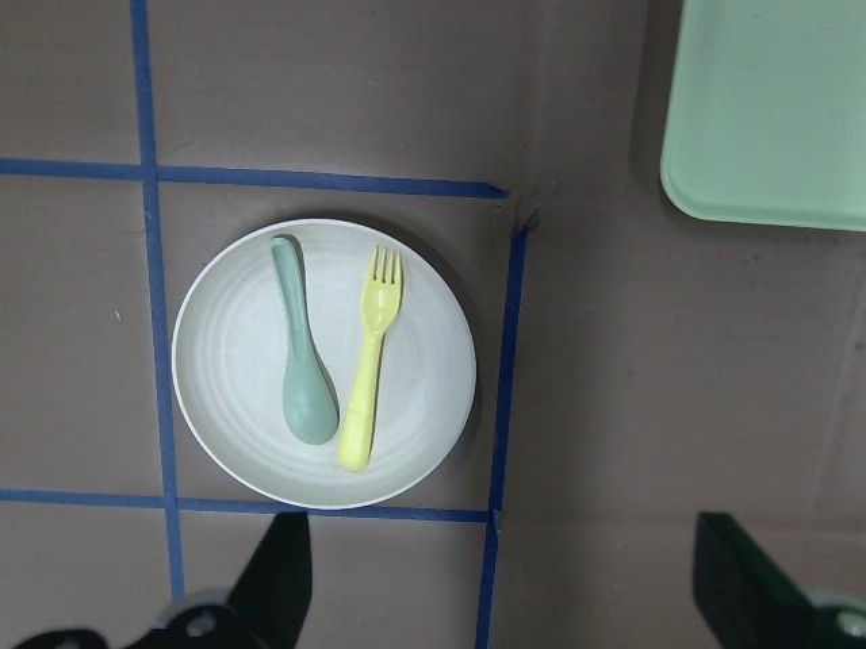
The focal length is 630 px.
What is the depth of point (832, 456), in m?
0.470
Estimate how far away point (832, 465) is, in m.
0.472
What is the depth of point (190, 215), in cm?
41.5
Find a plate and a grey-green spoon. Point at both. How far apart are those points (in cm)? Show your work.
Plate: at (230, 344), depth: about 43.4 cm
Grey-green spoon: at (311, 411), depth: about 43.9 cm
Gap across the image: about 7.2 cm
Depth gap = 43.9 - 43.4 = 0.5 cm
Total distance = sqrt(gap across the image^2 + depth gap^2) = sqrt(7.2^2 + 0.5^2) = 7.2 cm
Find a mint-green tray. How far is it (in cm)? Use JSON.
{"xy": [765, 135], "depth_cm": 40.6}
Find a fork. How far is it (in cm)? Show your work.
Location: (383, 287)
Opposite edges: (353, 470), (389, 250)
Apparent size = sqrt((389 - 353)^2 + (470 - 250)^2) = 223 px
Physical size: about 15.9 cm
Depth = focal length * physical size / apparent size = 630 * 15.9 / 223 = 44.9 cm
